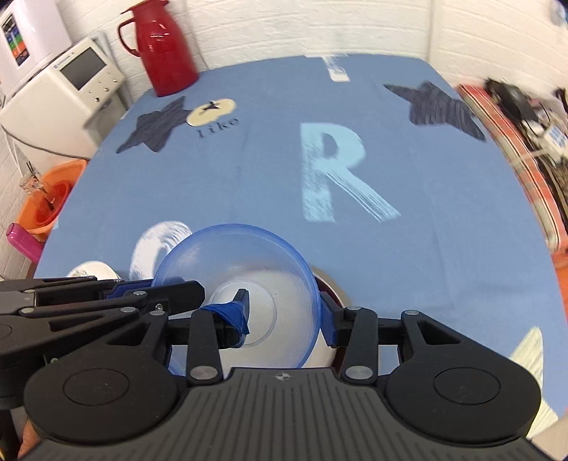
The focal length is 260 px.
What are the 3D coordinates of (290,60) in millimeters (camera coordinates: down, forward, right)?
(-471, 620, 18)

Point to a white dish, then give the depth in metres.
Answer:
[319, 354], 0.200 metres

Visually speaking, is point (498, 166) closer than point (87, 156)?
Yes

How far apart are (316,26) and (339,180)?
532 millimetres

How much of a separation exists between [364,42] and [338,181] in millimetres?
544

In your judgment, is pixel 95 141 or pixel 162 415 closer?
pixel 162 415

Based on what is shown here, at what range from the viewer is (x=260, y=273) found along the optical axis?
16.0 cm

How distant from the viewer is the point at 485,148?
0.346 m

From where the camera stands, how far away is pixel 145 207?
0.374 meters

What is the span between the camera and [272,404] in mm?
46

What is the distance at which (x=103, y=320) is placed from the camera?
0.072m

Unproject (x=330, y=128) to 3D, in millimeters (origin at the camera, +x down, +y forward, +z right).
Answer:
(-169, 410, 76)

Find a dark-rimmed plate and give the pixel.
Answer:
(325, 285)

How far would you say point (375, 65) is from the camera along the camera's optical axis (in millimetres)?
550

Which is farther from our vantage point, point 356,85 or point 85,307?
point 356,85

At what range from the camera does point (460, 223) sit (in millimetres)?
281

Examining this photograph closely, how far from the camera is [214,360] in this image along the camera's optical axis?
0.201ft

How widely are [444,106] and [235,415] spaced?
1.910ft

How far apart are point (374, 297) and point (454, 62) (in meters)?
0.797
